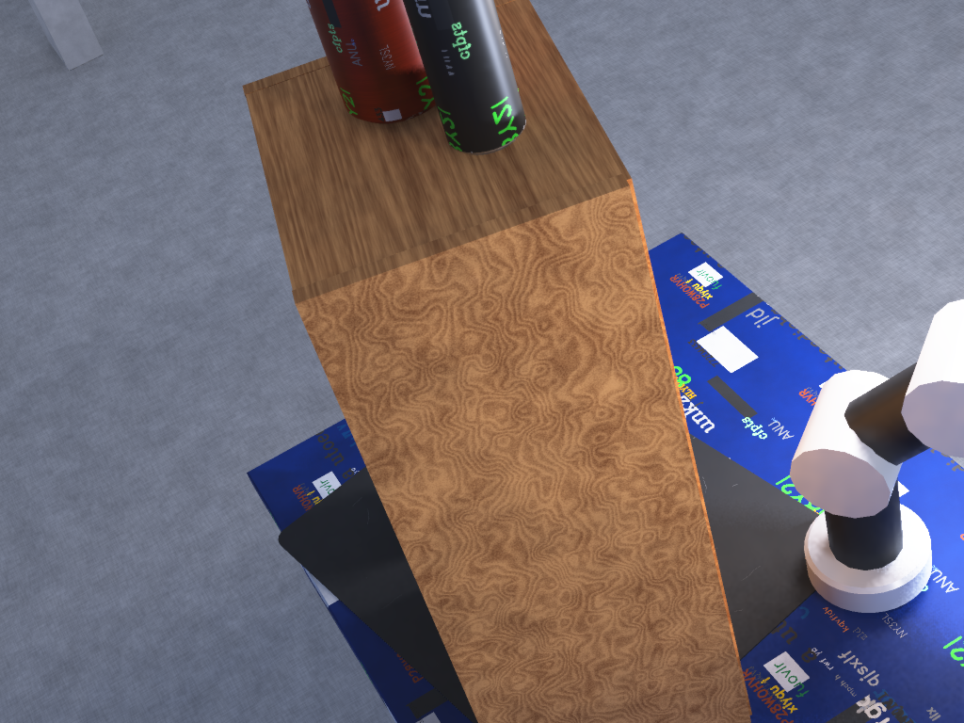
Out of the spot at pixel (468, 287) and the spot at pixel (695, 665), which one is the farther away? Use a full sentence.
=> Of the spot at pixel (468, 287) and the spot at pixel (695, 665), the one farther from the camera is the spot at pixel (695, 665).
What is the depth value of the spot at pixel (619, 713)? Answer in cm. Use a full sentence.
=> The estimated depth of the spot at pixel (619, 713) from the camera is 126.8 centimeters.
Which object has the greater depth, the spot at pixel (93, 705) or the spot at pixel (250, 105)? Use a full sentence.
=> Between the spot at pixel (93, 705) and the spot at pixel (250, 105), the more distant from the lens is the spot at pixel (93, 705).
